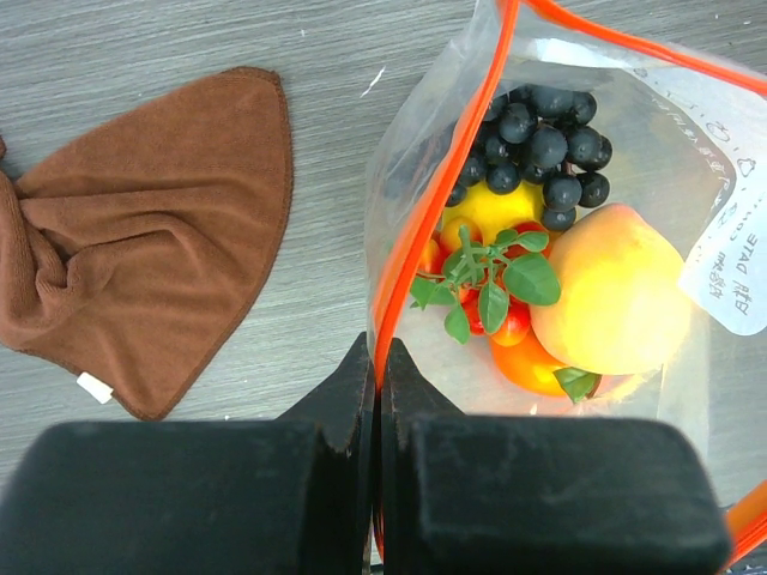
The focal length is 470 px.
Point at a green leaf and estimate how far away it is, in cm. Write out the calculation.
Position in the image: (531, 280)
Endpoints: (519, 258), (542, 304)
Apparent size = √((542 − 519)² + (304 − 258)²) = 51 px
Real size ≈ 2.6 cm
Depth = focal length × real size / apparent size = 470 × 2.6 / 51 = 24.0 cm
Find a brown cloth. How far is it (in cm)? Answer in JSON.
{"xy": [142, 234], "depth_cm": 32.4}
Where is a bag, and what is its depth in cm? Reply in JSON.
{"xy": [672, 146], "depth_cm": 33.0}
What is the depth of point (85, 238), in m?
0.313
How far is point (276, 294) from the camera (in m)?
0.344
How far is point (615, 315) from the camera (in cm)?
22.0
